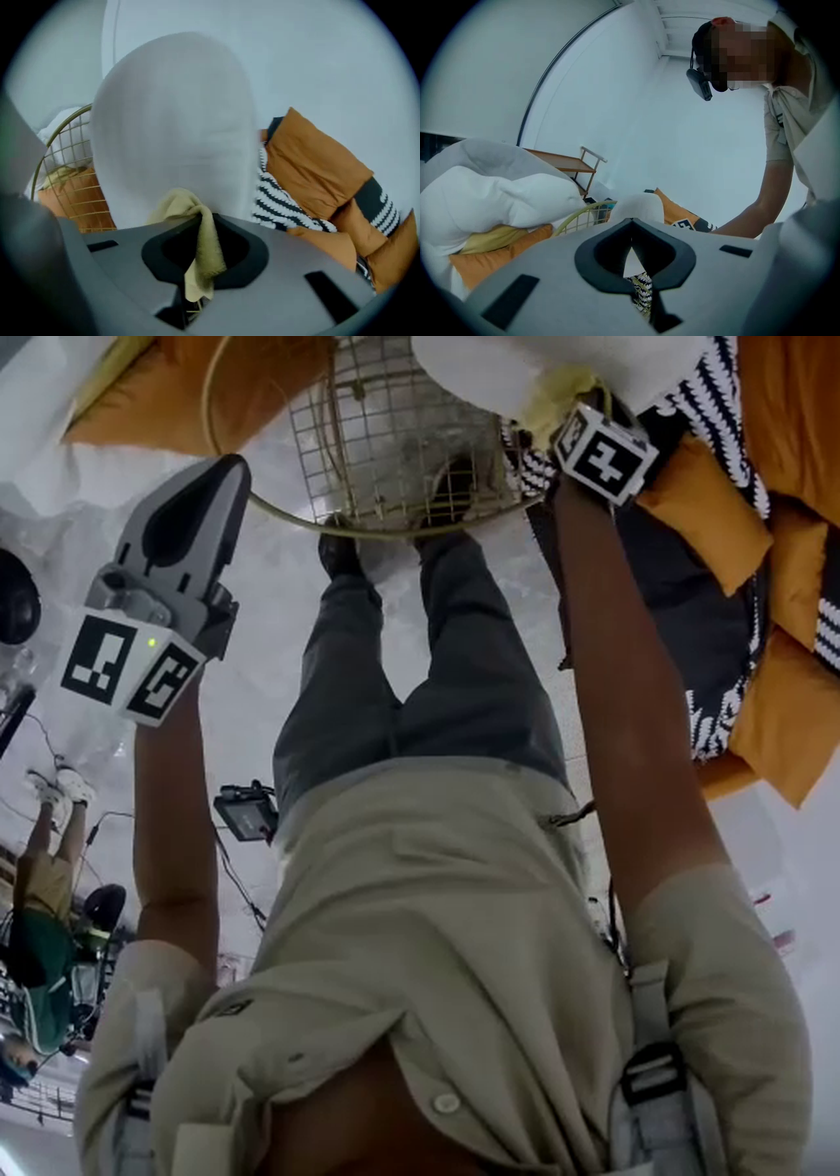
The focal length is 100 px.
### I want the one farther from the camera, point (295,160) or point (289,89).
Point (289,89) sits farther back.

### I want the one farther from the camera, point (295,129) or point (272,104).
Point (272,104) sits farther back.

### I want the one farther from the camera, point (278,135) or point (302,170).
Point (278,135) sits farther back.

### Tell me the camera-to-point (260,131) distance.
Around 23.0 inches.

